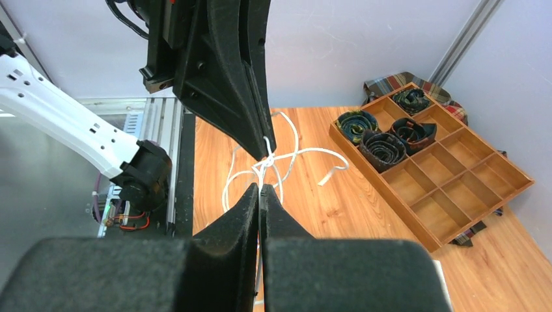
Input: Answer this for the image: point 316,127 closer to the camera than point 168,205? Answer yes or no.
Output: No
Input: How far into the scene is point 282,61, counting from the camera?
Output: Approx. 27.8 inches
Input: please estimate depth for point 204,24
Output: Approx. 6.5 inches
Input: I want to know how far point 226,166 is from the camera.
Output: Approx. 24.7 inches
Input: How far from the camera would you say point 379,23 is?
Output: Approx. 25.9 inches
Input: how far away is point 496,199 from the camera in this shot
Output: Approx. 22.0 inches
